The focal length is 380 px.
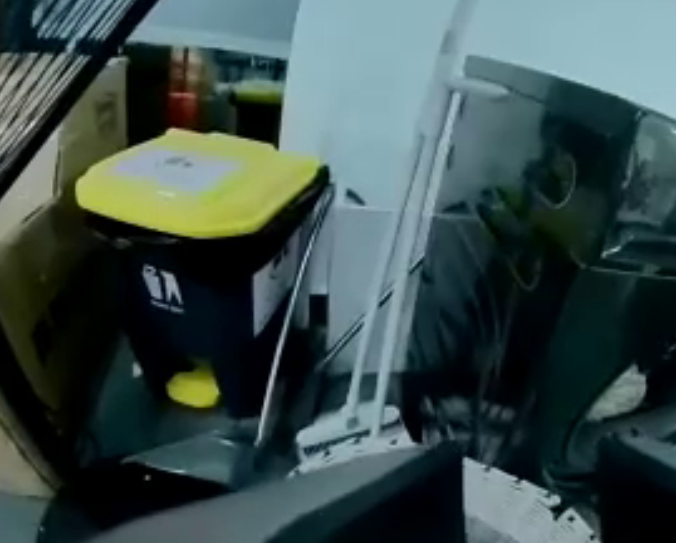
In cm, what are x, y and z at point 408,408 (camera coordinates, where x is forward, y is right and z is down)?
(92.8, 15.6, 34.2)

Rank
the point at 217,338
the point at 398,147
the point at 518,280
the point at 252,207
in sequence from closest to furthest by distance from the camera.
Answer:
the point at 518,280 → the point at 252,207 → the point at 217,338 → the point at 398,147

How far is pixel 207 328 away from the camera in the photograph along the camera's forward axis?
2.590 feet

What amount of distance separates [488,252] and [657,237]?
243mm

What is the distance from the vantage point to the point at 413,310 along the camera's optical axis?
91.5cm

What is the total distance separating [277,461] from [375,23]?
3.089ft

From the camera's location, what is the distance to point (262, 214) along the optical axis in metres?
0.689

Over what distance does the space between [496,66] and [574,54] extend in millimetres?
540

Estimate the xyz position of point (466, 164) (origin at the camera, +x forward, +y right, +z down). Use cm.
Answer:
(56.3, 19.0, -17.0)

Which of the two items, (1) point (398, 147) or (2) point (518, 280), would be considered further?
(1) point (398, 147)

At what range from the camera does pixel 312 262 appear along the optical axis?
1056mm

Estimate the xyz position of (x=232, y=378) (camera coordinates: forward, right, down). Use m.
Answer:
(0.854, -0.229, 0.220)

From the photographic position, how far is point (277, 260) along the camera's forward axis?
2.709 feet

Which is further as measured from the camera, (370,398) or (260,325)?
(370,398)

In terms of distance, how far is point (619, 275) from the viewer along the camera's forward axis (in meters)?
0.256

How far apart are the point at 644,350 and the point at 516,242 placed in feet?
0.620

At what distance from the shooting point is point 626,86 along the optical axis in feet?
2.558

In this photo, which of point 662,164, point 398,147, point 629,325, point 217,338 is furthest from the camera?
point 398,147

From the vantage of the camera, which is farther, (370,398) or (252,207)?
(370,398)

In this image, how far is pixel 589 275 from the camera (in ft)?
0.853

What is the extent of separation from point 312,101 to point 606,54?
0.774m

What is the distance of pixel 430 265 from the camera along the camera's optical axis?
0.760m

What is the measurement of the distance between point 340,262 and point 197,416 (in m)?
0.481
